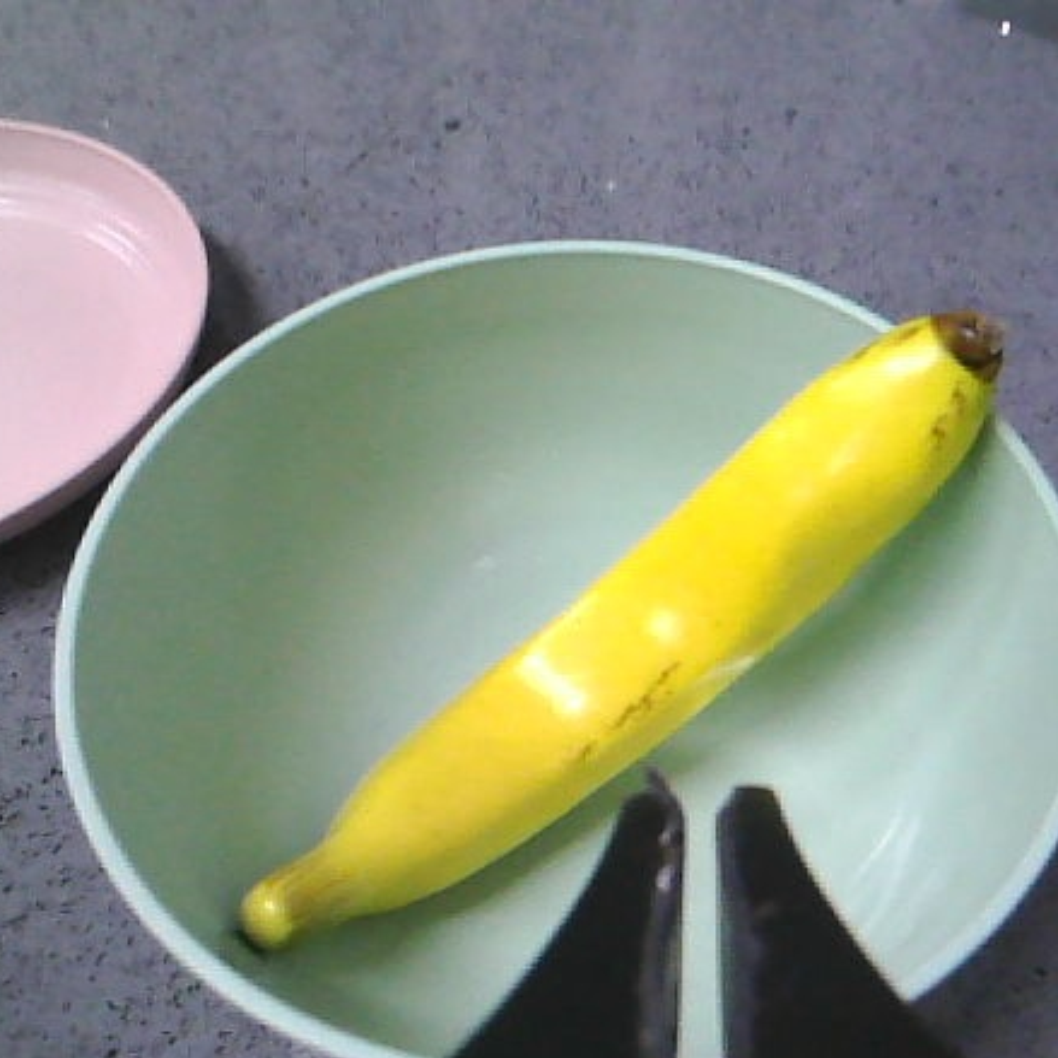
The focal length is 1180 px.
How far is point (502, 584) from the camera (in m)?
0.319
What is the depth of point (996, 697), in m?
0.250
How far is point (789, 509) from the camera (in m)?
0.256
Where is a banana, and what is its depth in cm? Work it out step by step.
Position in the image: (861, 447)
Edge pixels: (322, 927), (1001, 330)
Span in the image = sqrt((1001 - 322)^2 + (927 - 330)^2) = 904 px
Real span: about 18.4 cm
Distance from the camera = focal length * real span / span in the image = 1180 * 18.4 / 904 = 24.0 cm
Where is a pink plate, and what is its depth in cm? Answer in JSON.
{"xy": [54, 254], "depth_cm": 41.0}
